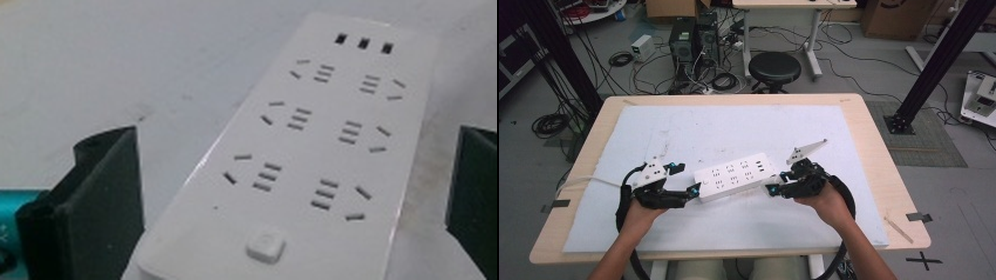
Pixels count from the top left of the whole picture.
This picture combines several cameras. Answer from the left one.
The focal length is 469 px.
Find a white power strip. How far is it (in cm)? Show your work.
Pixel: (315, 162)
Endpoints: (216, 143), (398, 219)
Span in the image = √((398 − 216)² + (219 − 143)²) = 197 px
Physical span ≈ 8.6 cm
Distance = focal length × physical span / span in the image = 469 × 8.6 / 197 = 20.5 cm
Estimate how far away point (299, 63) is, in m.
0.26
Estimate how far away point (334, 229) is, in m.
0.18
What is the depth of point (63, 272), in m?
0.07
